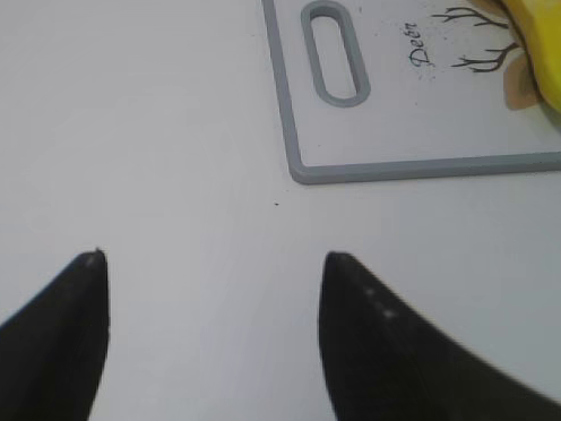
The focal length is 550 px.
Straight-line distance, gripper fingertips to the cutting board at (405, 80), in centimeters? 34.0
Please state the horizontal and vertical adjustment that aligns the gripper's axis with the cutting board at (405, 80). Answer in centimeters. right by 14.6, down by 2.7
